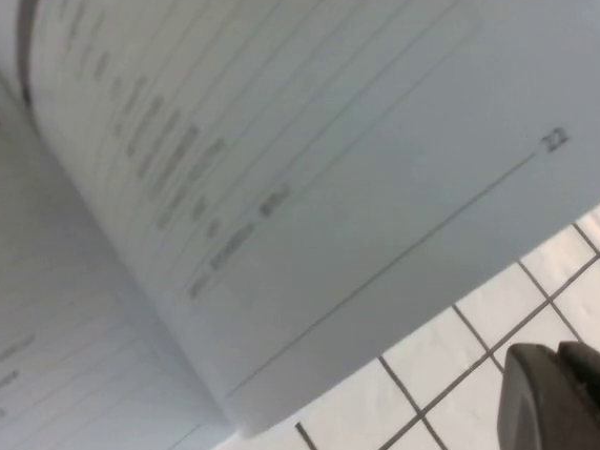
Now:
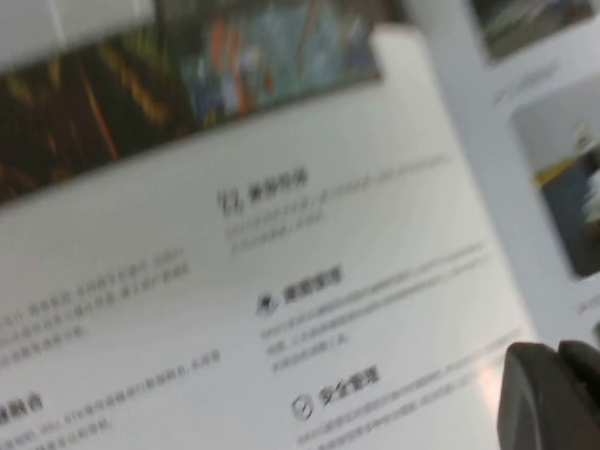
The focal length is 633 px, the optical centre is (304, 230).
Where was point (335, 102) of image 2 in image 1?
out of view
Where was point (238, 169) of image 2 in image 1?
out of view
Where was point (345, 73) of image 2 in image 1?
out of view
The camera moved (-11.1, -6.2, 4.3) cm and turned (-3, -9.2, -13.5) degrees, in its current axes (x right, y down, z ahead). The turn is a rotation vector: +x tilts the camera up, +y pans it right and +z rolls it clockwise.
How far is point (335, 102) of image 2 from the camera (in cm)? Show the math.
Same point in image 1: out of view, so can't triangulate
Depth by eye ≈ 22.7 cm
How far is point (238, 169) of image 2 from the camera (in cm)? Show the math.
Same point in image 1: out of view, so can't triangulate
Depth by eye ≈ 21.3 cm
